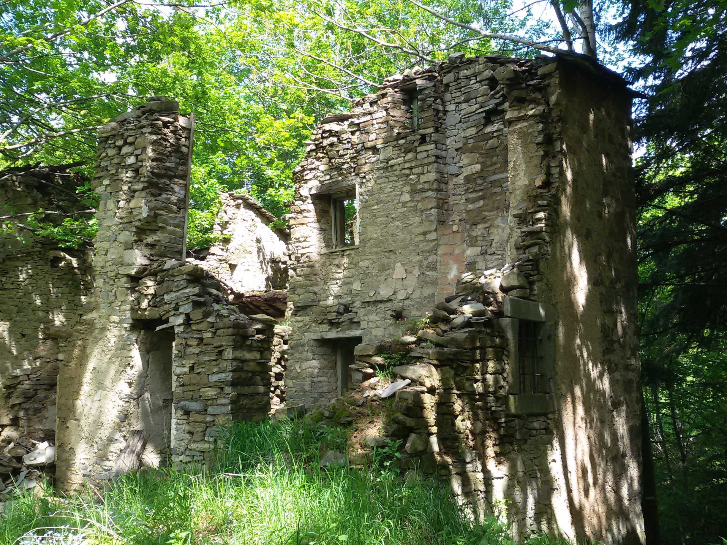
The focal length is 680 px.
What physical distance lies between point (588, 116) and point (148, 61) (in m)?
10.5

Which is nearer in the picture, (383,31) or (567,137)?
(567,137)

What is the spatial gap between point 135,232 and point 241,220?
686 centimetres

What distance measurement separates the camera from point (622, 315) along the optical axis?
959 centimetres

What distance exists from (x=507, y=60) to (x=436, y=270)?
3424mm

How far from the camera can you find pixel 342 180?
12.5 metres

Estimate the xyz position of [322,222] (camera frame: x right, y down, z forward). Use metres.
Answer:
(-0.77, -0.96, 12.83)

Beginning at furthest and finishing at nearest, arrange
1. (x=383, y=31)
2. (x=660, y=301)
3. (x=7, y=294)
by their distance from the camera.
1. (x=383, y=31)
2. (x=660, y=301)
3. (x=7, y=294)

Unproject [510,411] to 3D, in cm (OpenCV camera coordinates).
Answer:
(157, 148, 717)

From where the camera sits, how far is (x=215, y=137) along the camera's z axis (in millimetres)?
16666

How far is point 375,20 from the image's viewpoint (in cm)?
1951

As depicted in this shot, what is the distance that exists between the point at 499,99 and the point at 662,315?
4533 mm

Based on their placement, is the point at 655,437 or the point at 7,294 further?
the point at 655,437

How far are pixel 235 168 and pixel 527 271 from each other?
14636 millimetres

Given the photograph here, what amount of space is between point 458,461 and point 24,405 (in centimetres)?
715

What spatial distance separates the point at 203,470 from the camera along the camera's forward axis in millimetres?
6171

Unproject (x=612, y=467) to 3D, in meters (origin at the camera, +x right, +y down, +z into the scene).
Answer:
(3.34, 2.61, 9.01)

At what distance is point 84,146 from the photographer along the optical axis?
15174 mm

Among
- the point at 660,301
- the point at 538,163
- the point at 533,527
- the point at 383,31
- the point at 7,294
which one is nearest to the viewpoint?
the point at 533,527

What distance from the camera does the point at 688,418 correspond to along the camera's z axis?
47.8 ft

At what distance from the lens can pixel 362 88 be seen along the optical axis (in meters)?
20.9

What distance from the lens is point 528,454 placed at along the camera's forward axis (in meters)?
7.38

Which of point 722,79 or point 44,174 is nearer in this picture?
point 722,79
